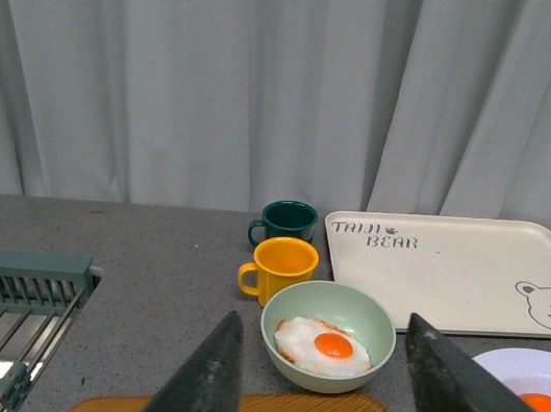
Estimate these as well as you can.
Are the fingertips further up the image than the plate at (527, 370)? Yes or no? Yes.
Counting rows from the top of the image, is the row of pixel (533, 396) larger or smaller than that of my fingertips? The row number is larger for pixel (533, 396).
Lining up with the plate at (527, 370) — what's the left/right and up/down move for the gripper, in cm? For a straight-on approach to the plate at (527, 370), shift the end effector 24.1 cm to the right and 24.9 cm down.
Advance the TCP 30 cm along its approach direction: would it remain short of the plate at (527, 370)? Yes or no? no
